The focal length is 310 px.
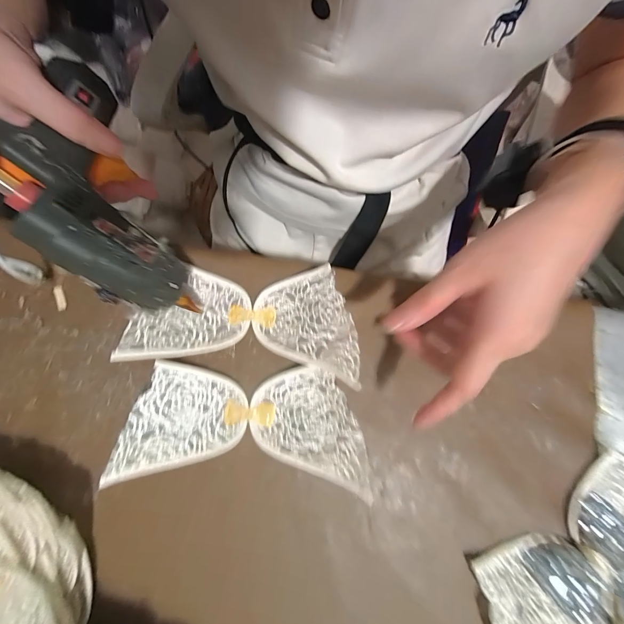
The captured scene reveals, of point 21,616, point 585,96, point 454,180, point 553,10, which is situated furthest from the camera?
point 454,180

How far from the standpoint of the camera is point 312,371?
278mm

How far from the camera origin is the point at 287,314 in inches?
11.92

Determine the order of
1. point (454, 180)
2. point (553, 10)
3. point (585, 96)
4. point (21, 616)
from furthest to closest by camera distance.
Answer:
point (454, 180)
point (585, 96)
point (21, 616)
point (553, 10)

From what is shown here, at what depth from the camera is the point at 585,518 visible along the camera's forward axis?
25.5 centimetres

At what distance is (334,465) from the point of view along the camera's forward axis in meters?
0.255

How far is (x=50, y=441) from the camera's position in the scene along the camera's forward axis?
0.923 feet

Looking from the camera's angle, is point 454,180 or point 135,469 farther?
point 454,180

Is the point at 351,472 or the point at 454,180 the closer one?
the point at 351,472

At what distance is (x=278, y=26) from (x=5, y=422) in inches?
15.68

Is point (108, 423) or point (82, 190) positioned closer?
point (82, 190)

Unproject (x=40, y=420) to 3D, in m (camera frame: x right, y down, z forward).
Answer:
(-0.249, 0.099, 0.285)

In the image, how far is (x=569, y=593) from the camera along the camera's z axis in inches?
9.47

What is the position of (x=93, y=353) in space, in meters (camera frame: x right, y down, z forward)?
(-0.211, 0.040, 0.299)

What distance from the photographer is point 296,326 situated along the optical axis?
0.297 metres

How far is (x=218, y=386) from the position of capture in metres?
0.288

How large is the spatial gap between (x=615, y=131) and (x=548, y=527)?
0.306m

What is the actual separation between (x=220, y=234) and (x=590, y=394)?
0.476 metres

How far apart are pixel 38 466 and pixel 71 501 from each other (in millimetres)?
44

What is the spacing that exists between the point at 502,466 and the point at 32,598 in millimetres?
386

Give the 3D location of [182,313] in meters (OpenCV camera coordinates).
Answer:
(-0.124, 0.002, 0.298)

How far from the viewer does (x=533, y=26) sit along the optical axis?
0.192 meters

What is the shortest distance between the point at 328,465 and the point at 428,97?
31.0cm
